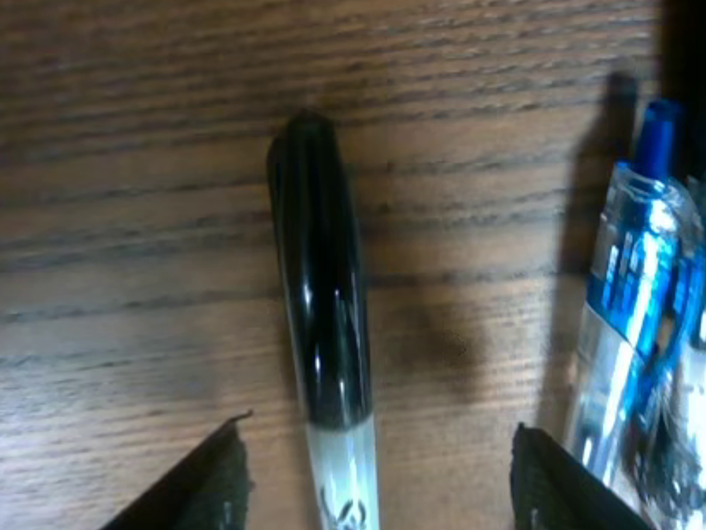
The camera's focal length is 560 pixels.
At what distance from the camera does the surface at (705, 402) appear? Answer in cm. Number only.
9.6
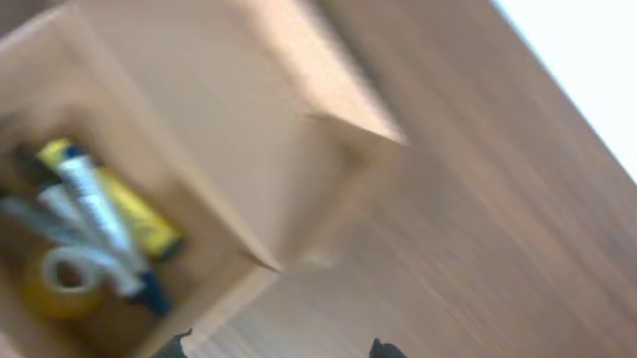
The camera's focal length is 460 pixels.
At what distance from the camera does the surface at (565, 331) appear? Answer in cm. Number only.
47.1
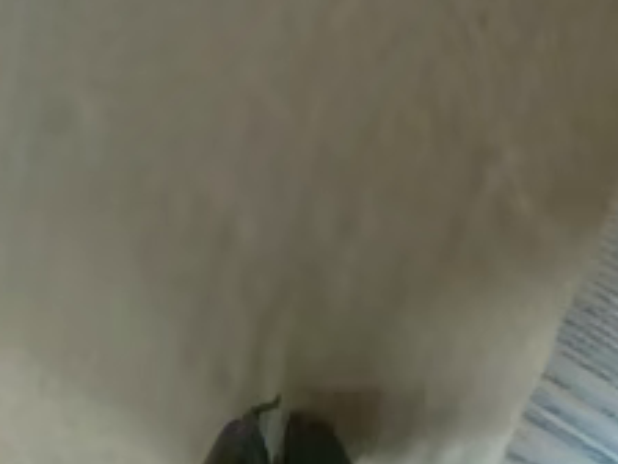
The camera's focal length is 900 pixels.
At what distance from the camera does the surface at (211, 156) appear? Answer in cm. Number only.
19.9
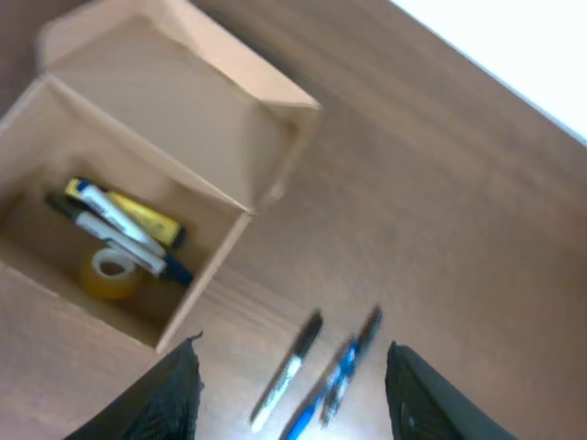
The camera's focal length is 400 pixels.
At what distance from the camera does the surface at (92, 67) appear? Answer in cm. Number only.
32.8
